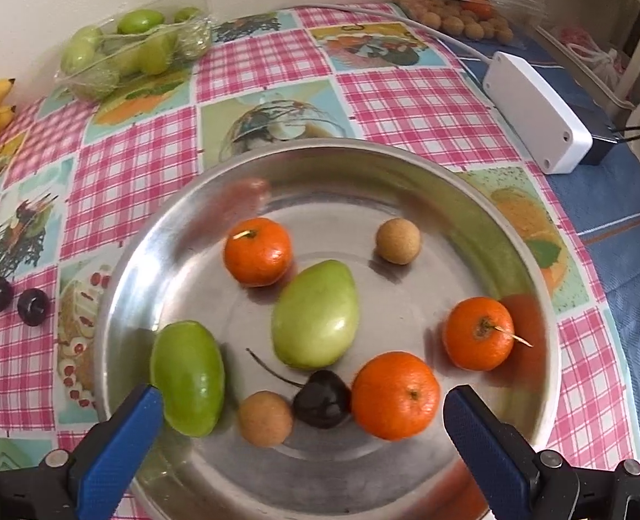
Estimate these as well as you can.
Taking depth into account, what's the distance between the steel bowl located at column 405, row 505 and pixel column 160, row 191, in metres? Digits only.
0.253

Is distance camera to the steel bowl located at column 405, row 505 smaller than 0.06 m? Yes or no?
no

camera to pixel column 172, row 303 longer than camera to pixel column 246, row 467? Yes or no?
yes

Range to pixel column 519, row 60, in metres? Digits only.
0.226

Pixel column 185, row 92 is how far from the camera, in metres? Digits only.
0.274

